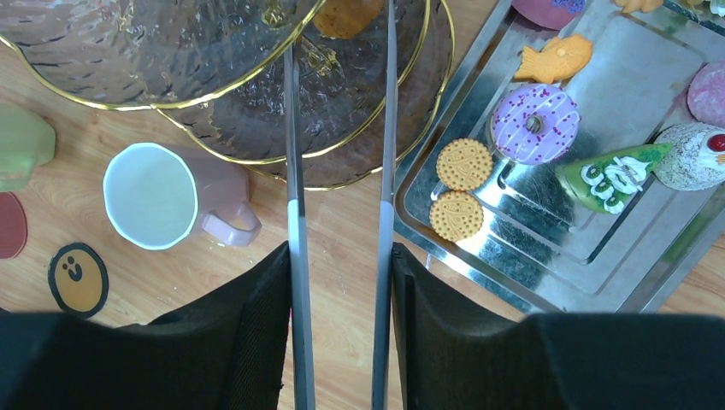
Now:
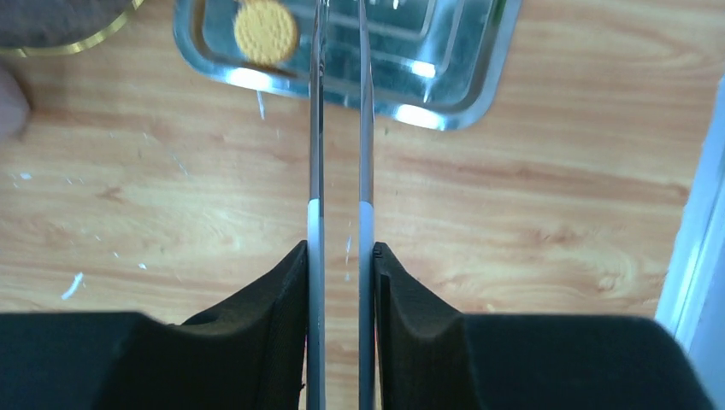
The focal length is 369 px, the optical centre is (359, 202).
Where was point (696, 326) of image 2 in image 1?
out of view
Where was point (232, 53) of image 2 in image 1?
[421, 219]
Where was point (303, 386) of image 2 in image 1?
on the gripper
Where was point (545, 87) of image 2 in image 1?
hidden
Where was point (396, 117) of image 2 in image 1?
hidden
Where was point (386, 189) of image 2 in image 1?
hidden
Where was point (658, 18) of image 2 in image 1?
out of view
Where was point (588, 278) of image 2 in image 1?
out of view
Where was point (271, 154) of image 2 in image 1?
hidden
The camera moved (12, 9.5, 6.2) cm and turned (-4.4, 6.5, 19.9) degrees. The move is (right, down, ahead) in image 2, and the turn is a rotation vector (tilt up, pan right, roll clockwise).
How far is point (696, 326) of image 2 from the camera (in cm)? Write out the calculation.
In image 1: out of view, so can't triangulate
Estimated depth ≈ 36.2 cm
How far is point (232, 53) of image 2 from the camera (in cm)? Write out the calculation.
In image 1: (421, 219)
Lens distortion: small
Corrected for the turn = (421, 219) rotated by (4.4, -6.5, -19.9) degrees = (377, 176)
Shift in x = 377 − 232 = 145 px
Pixels from centre = 377 − 359 = 18 px
Depth = (focal length × move right − pixels from centre × move ahead) / shift = (369 × 12 − 18 × 6.2) / 145 = (4428 − 111.6) / 145 = 4316.4 / 145 = 29.8 cm
